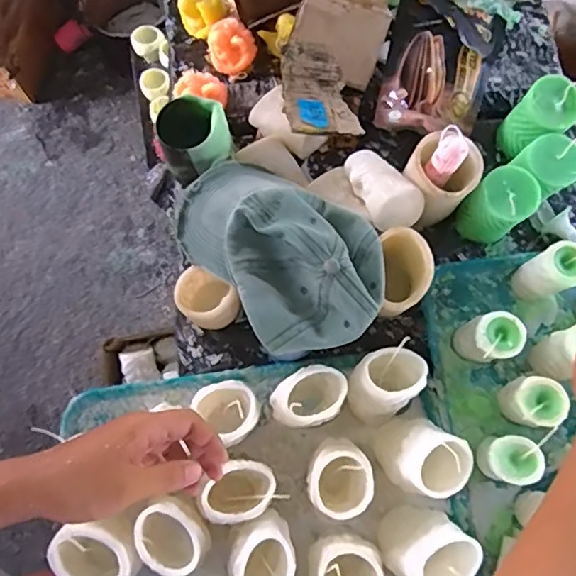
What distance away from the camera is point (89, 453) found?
40.3cm

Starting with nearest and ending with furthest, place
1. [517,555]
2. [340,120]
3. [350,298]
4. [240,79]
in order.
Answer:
[517,555]
[350,298]
[340,120]
[240,79]

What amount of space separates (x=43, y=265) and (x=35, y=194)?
0.637 ft

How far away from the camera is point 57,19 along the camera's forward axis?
1416 mm

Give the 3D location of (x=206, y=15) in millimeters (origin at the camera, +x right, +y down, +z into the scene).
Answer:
(-113, -380, 744)

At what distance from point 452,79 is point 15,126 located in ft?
3.99

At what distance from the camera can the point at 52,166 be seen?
4.699ft

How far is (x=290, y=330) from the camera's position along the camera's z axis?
0.57 meters

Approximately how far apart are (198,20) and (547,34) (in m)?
0.52

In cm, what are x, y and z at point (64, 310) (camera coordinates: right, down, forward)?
(-55.5, 5.5, 136.1)

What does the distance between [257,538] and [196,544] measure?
0.200ft

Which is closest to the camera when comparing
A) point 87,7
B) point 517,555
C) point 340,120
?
point 517,555

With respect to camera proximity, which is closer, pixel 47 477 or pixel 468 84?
pixel 47 477

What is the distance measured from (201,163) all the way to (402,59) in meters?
0.31

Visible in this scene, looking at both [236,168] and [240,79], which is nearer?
[236,168]

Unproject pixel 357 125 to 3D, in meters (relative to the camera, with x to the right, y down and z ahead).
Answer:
(0.089, -0.211, 0.698)

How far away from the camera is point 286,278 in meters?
0.61

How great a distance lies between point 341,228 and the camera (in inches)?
24.50

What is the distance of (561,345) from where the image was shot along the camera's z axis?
62.5cm

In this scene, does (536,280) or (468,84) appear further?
(468,84)

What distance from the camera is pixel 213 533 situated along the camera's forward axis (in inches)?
23.98

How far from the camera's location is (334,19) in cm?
70.4

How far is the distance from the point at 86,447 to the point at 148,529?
201mm
